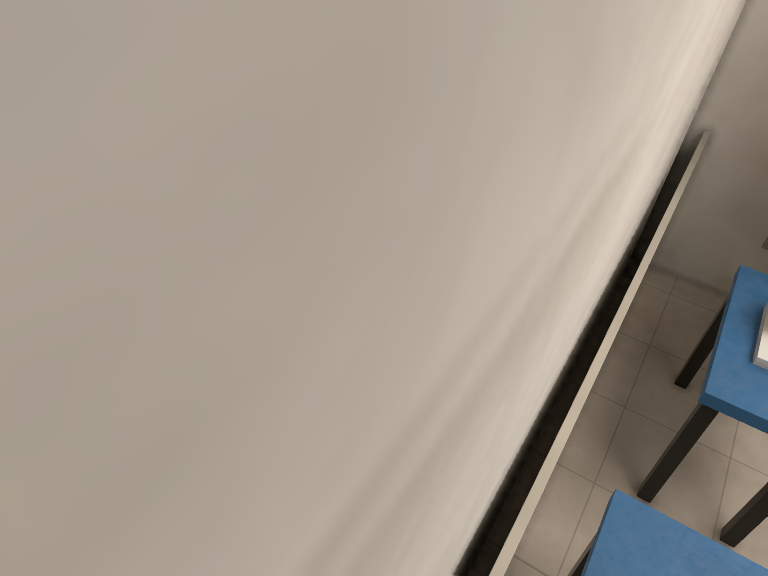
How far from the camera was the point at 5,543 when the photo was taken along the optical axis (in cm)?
13.2

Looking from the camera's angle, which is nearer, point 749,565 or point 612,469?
point 749,565

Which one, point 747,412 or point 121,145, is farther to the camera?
point 747,412

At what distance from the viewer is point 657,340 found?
131.51 inches

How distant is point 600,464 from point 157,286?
2.917 metres

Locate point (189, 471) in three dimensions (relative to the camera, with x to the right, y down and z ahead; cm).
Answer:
(-6.1, 5.7, 18.7)

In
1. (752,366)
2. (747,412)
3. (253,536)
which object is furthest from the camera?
(752,366)

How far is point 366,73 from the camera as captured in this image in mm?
181

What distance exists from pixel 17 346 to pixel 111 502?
0.212 ft

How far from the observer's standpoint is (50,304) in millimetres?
116

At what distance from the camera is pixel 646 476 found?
261.4 cm

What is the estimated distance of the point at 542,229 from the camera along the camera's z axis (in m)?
0.563

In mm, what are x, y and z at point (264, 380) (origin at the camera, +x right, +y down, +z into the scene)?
(-41, 32, 205)

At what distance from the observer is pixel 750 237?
3384mm

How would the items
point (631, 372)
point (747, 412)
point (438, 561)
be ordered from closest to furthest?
point (438, 561), point (747, 412), point (631, 372)

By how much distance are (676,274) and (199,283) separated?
406.2 cm

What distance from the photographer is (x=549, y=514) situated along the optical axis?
8.362 ft

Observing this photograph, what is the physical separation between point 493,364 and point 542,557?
2.096 m

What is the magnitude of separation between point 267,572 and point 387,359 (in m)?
0.118

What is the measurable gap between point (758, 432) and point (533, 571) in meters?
1.420

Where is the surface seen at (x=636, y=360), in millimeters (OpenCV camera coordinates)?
(1357, 390, 3221)

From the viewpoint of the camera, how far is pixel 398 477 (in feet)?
1.517
